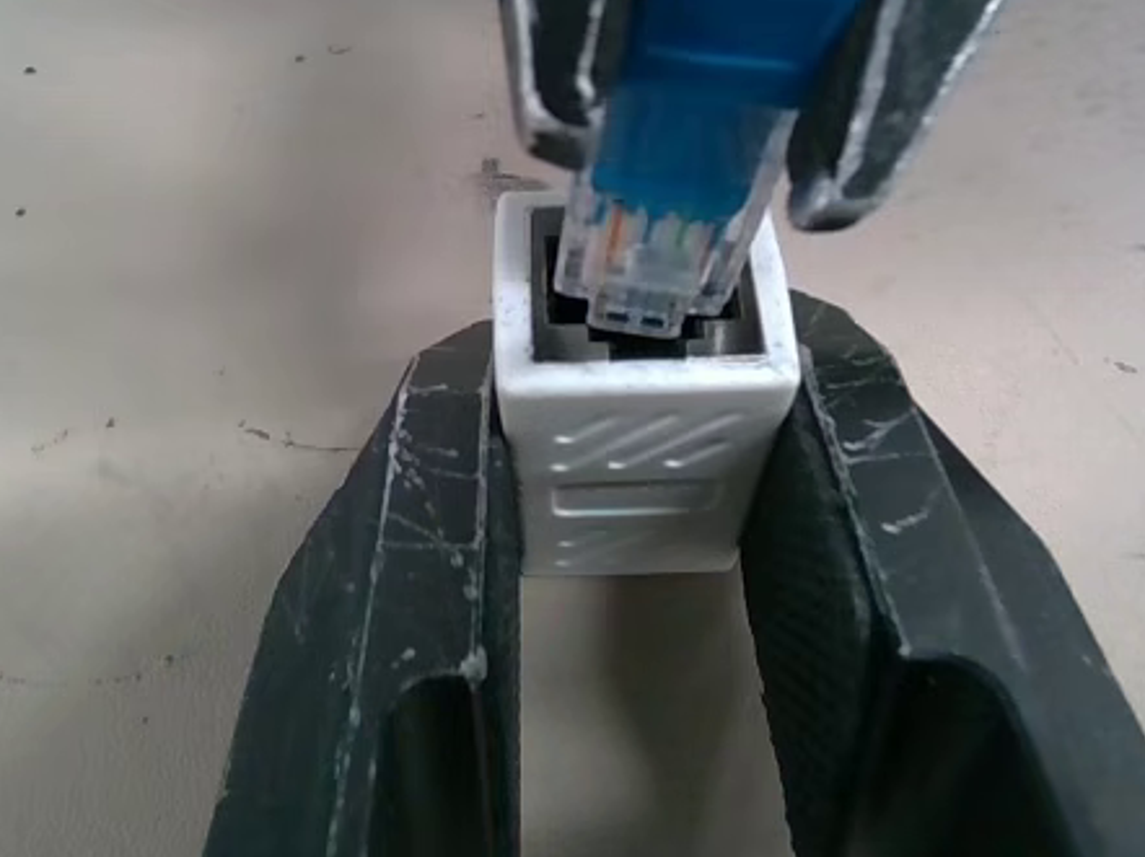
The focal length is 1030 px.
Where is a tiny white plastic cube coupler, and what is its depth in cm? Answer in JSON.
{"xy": [643, 454], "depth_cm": 7.7}
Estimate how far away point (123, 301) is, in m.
0.107
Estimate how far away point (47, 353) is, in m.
0.104
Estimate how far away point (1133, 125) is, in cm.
12.2
